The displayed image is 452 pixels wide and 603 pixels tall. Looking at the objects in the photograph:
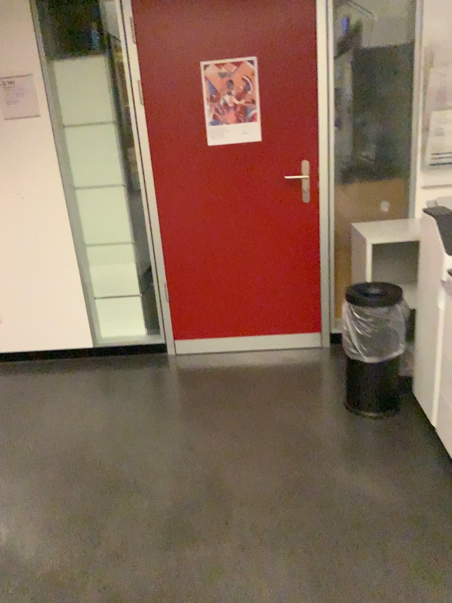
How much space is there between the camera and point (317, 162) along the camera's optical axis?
2.79 meters

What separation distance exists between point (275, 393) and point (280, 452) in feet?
1.68

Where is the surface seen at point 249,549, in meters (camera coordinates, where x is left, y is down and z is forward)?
(-0.08, 0.86, 1.71)

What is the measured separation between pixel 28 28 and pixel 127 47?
0.52 metres

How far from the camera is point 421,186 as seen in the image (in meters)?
2.74

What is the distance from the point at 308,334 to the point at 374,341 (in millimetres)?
883

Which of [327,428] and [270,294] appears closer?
[327,428]

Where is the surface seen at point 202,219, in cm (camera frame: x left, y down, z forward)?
(13, -44, 294)

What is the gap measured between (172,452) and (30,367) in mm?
1392

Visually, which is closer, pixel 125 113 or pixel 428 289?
pixel 428 289

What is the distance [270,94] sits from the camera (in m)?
2.69

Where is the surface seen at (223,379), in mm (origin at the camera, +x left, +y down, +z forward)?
(8, 481, 2873)

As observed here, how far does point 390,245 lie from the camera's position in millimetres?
2957

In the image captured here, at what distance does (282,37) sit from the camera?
2.60 m

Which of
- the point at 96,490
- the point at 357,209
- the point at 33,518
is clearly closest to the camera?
the point at 33,518

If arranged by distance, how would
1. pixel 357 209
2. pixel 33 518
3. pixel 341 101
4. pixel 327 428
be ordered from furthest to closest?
pixel 357 209, pixel 341 101, pixel 327 428, pixel 33 518

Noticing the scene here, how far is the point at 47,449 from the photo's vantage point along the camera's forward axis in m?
2.35

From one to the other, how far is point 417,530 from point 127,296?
2.13 m

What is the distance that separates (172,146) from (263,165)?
524mm

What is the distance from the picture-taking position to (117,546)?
1.76 m

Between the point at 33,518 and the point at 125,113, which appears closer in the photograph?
the point at 33,518

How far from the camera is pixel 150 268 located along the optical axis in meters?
3.13

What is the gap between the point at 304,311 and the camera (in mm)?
3090
